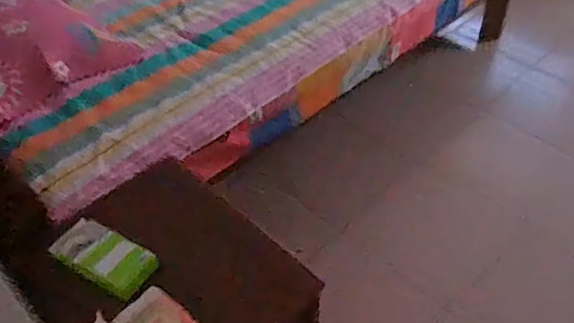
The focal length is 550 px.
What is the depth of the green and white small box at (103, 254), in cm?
101.9
